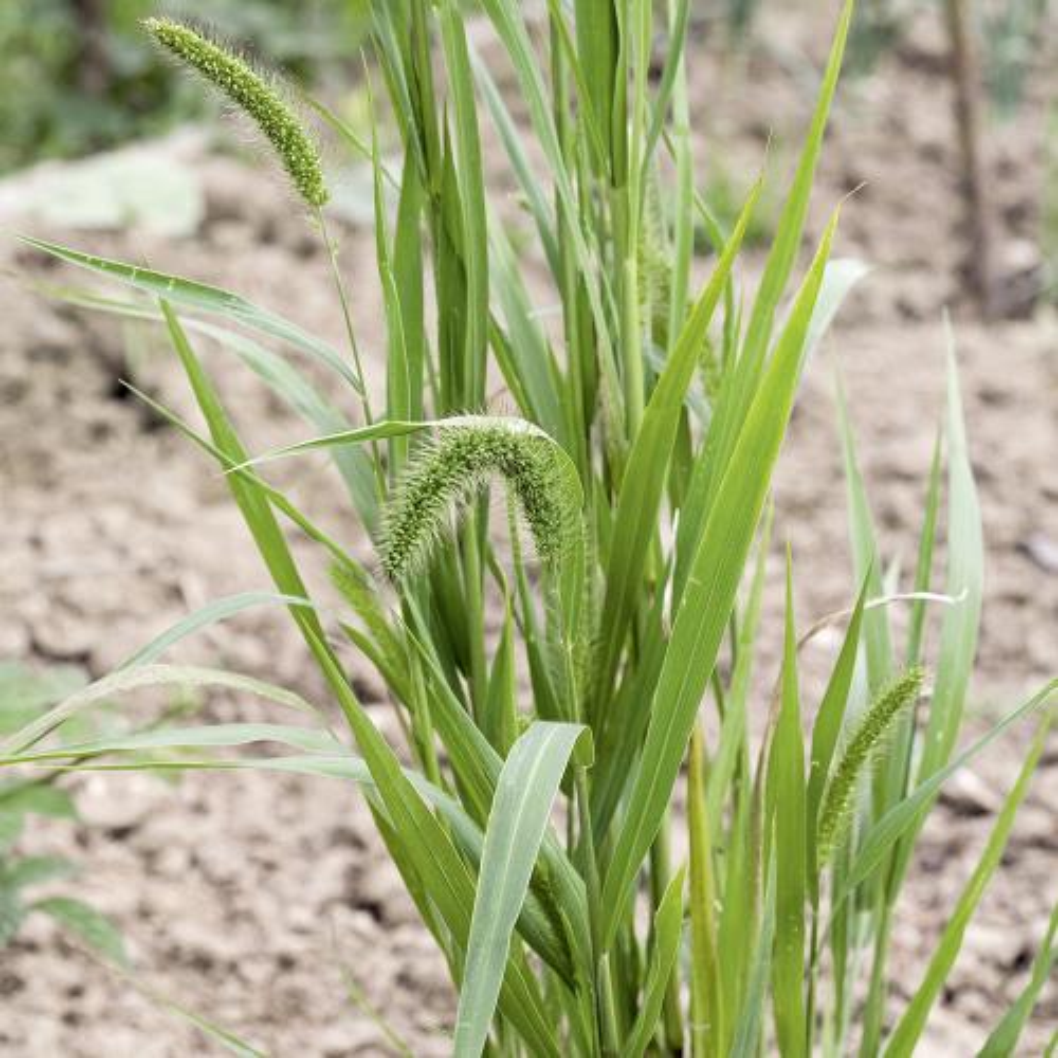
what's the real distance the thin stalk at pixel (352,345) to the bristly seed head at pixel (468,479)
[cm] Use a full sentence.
The distance from the thin stalk at pixel (352,345) to the bristly seed head at pixel (468,479) is 7.7 centimeters.
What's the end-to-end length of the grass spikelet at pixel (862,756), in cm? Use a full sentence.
Based on the photo, the length of the grass spikelet at pixel (862,756) is estimated at 6.8 centimeters.
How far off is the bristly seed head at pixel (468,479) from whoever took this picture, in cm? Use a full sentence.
In this image, the depth of the bristly seed head at pixel (468,479) is roughly 77.9 centimeters.
